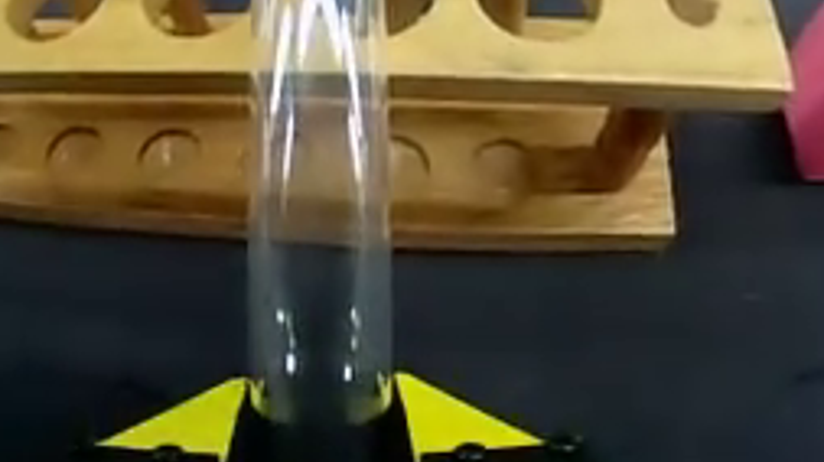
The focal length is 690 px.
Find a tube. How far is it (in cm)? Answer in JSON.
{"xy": [320, 27], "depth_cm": 10.0}
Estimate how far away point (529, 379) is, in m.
0.160
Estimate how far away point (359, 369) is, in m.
0.094
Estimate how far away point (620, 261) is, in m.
0.172
